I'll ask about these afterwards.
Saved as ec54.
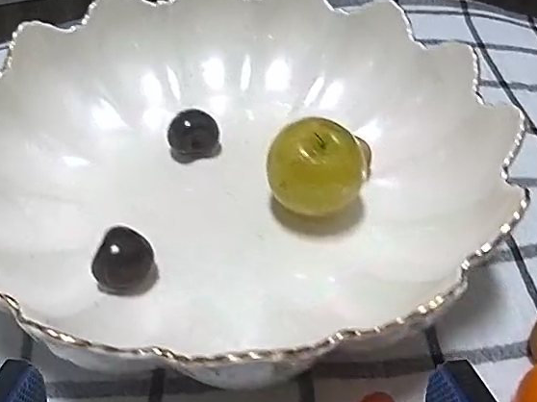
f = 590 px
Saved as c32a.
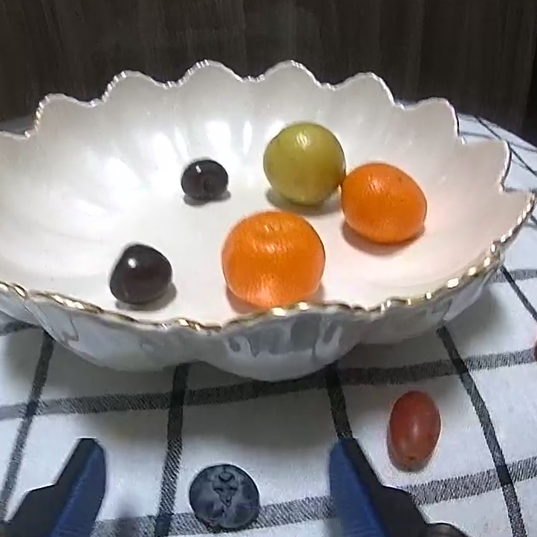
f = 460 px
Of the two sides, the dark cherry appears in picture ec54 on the left.
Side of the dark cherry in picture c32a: left.
